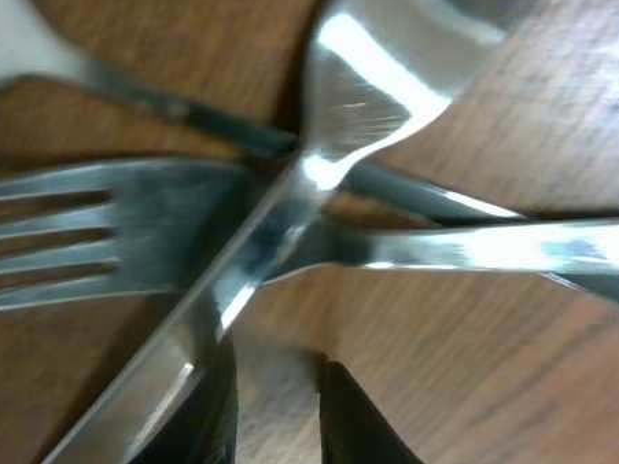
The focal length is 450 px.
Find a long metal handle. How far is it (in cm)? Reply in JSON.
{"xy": [117, 426], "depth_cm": 9.9}
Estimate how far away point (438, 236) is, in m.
0.09
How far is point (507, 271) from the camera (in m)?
0.09
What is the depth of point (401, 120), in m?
0.08
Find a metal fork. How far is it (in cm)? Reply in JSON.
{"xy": [174, 192], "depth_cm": 8.0}
